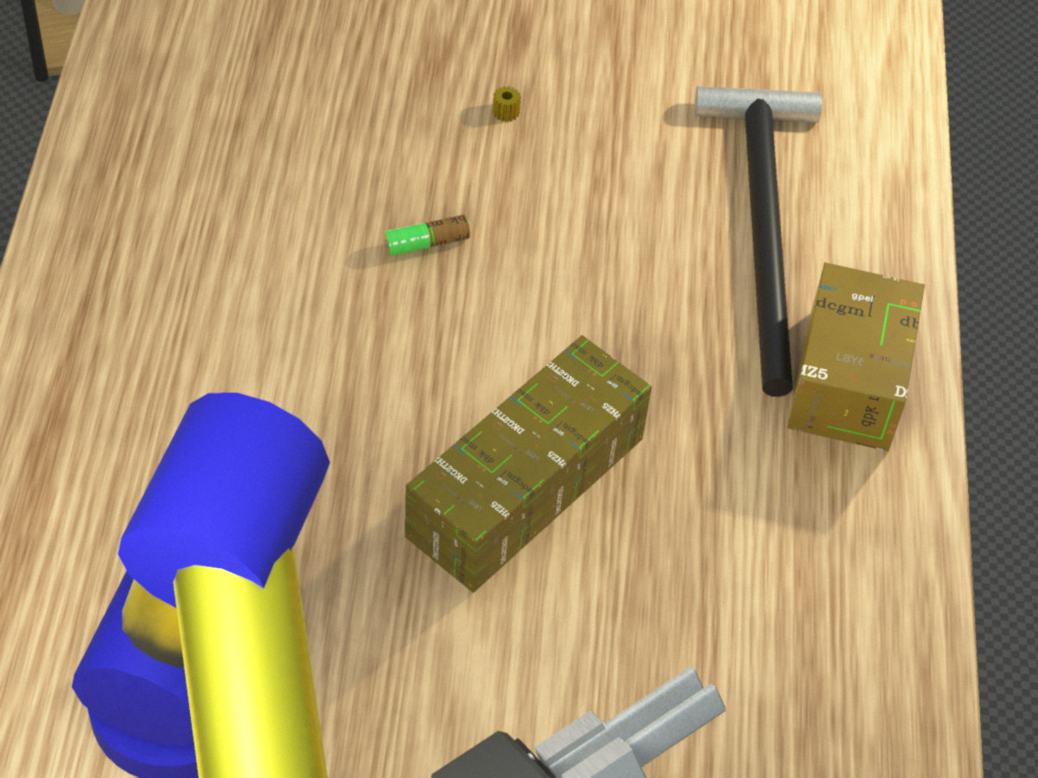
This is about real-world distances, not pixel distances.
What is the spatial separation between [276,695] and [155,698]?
206 millimetres

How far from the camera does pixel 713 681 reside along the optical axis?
149.1 cm

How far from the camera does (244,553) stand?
45.75 inches

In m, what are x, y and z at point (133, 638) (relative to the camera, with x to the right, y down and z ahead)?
(-0.249, 0.161, 1.326)

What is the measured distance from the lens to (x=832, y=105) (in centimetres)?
184.9

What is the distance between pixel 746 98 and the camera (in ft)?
5.946

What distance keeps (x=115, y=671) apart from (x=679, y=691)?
37.0cm

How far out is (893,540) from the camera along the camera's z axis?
5.160ft

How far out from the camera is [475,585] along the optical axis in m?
1.518

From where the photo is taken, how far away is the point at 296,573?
1208 millimetres

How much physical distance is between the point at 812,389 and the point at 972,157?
164.0cm

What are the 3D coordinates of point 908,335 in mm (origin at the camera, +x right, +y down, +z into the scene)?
(306, -42, 1609)

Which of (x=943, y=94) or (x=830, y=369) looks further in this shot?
(x=943, y=94)

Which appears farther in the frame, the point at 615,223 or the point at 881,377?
the point at 615,223

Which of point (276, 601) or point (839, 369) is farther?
point (839, 369)

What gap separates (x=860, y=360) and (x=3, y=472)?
0.665 m

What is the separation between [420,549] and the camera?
154.3 cm
